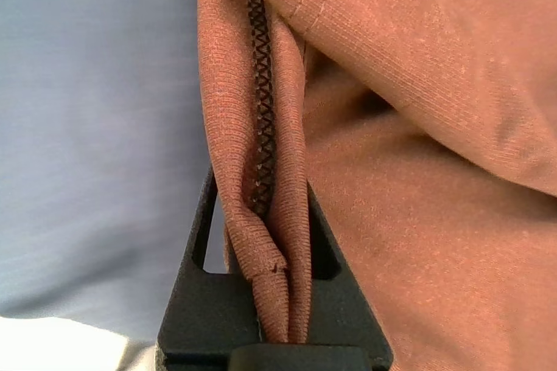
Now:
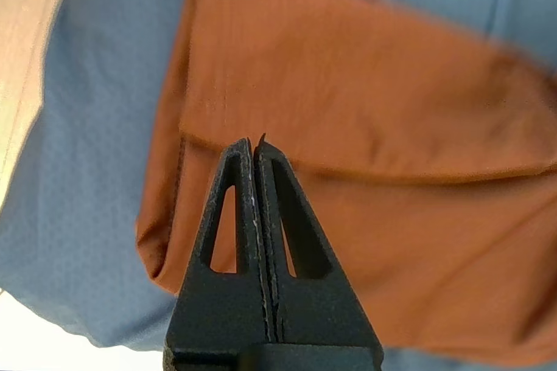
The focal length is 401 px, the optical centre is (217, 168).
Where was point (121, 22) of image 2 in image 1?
out of view
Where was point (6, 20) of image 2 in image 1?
out of view
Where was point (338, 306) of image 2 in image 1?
on the gripper
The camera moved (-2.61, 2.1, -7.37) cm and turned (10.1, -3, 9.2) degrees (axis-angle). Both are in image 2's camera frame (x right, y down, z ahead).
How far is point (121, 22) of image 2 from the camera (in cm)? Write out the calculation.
Same point in image 1: out of view, so can't triangulate
Depth by eye ≈ 28.2 cm
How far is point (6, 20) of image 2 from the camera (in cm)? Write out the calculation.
Same point in image 1: out of view, so can't triangulate
Depth by eye ≈ 85.6 cm
